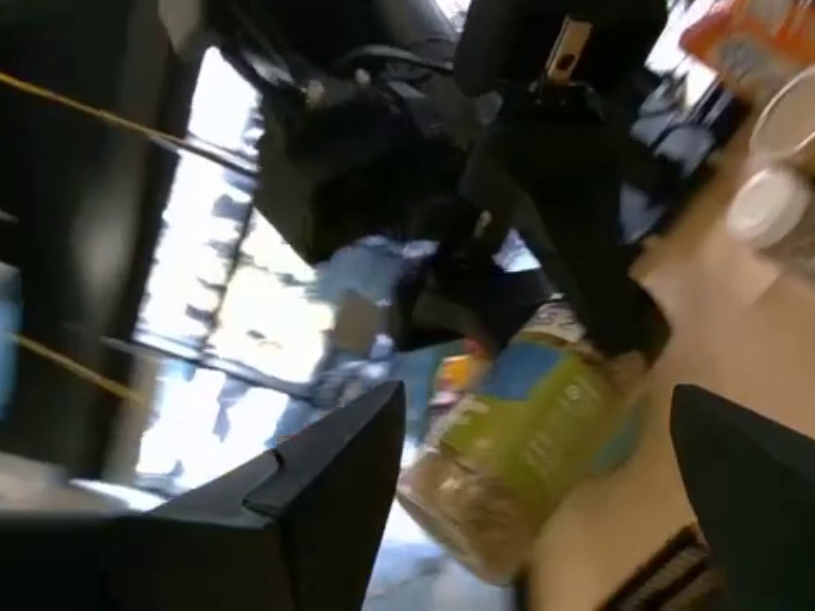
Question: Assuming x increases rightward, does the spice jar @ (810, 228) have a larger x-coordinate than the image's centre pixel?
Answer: yes

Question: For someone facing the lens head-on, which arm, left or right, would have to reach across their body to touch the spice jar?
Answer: right

